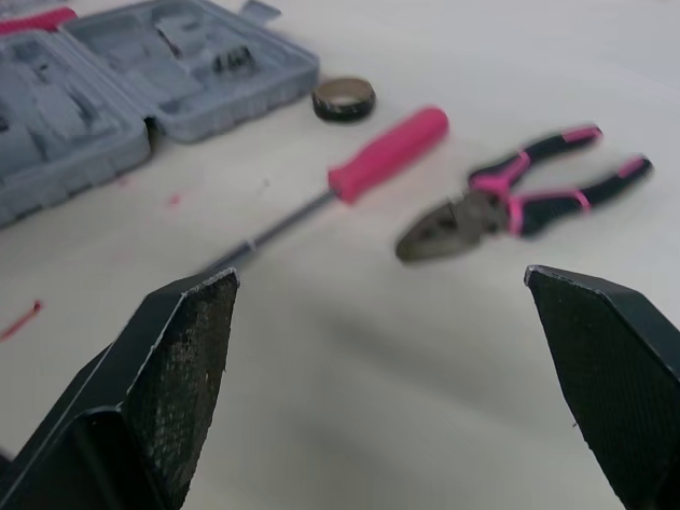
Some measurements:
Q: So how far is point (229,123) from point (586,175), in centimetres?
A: approximately 21.2 cm
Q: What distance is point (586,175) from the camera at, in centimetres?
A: approximately 22.8 cm
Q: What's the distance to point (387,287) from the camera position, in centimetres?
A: approximately 18.3 cm
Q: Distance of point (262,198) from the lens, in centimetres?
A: approximately 22.5 cm
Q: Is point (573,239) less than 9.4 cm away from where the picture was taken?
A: no
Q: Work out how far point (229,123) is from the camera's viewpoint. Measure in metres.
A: approximately 0.269 m
